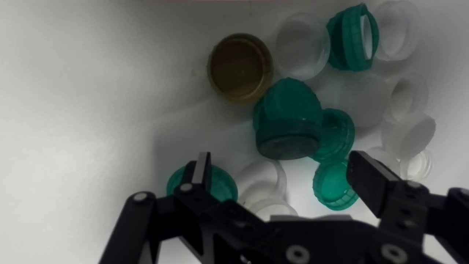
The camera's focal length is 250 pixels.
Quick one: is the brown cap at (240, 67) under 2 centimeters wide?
No

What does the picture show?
Green, white and brownish-gold caps lie scattered on a pale surface, with a black gripper at the lower edge.

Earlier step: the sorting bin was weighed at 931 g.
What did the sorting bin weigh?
The sorting bin weighed 931 g.

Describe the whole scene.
A number of plastic-looking caps in teal green and white or clear are loosely clustered on a pale surface, along with one brownish-gold round cap. A black gripper reaches in from the bottom of the view, with its fingers apart. The left side of the surface is mostly empty.

